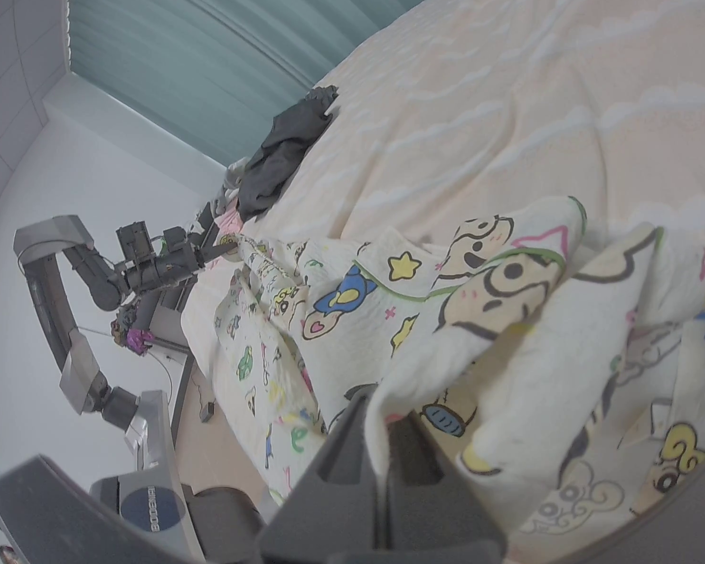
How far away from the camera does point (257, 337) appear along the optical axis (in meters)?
0.285

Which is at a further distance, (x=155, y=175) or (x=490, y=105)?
(x=155, y=175)

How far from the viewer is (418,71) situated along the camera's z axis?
0.275 metres

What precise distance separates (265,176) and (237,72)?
64.37 inches

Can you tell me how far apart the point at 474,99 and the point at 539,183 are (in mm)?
122

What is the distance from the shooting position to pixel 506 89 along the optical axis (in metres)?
0.140

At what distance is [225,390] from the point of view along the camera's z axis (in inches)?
13.93

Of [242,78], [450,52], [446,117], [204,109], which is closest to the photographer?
[446,117]

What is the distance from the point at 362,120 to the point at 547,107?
308mm

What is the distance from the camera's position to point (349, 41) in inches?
40.80

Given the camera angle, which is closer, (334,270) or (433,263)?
(433,263)

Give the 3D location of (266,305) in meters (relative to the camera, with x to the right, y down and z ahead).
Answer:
(-0.118, 0.033, 0.329)

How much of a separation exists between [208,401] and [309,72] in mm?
2471

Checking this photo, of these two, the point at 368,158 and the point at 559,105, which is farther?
the point at 368,158

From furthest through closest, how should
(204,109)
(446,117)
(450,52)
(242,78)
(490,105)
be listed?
(204,109)
(242,78)
(450,52)
(446,117)
(490,105)

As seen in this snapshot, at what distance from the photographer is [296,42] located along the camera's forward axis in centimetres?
108.7

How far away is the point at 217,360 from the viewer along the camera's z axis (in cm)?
42.9

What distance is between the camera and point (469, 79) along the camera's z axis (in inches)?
7.35

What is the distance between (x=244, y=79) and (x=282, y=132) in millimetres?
1571

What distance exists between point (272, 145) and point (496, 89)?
500mm

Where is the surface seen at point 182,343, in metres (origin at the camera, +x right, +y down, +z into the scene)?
(-1.854, 0.692, 2.378)

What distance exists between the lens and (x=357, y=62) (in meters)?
0.678

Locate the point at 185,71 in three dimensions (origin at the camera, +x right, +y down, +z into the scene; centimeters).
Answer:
(-134.2, -157.1, 129.2)
